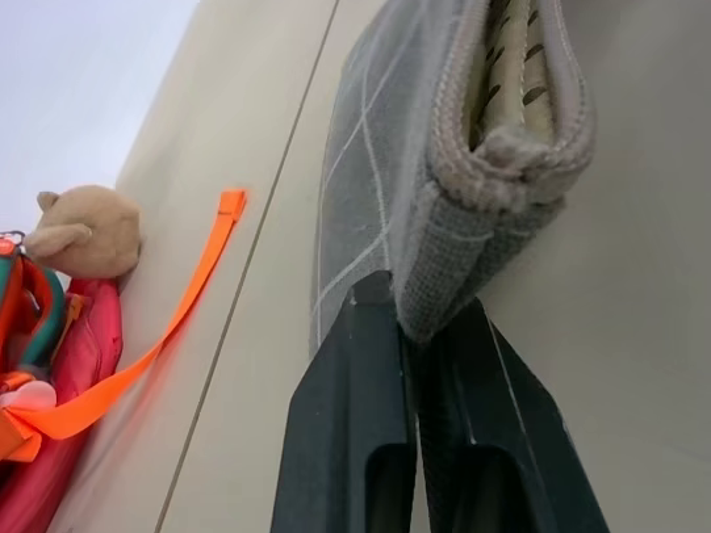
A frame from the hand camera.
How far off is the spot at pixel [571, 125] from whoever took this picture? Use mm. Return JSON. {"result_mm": 57}
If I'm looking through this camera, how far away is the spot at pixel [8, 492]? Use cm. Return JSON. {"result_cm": 29.6}
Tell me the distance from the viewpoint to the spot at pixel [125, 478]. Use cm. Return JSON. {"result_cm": 26.7}
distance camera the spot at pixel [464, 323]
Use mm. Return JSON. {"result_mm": 71}
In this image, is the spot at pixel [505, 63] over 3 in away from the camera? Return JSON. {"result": false}
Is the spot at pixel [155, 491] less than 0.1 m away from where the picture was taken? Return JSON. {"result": false}
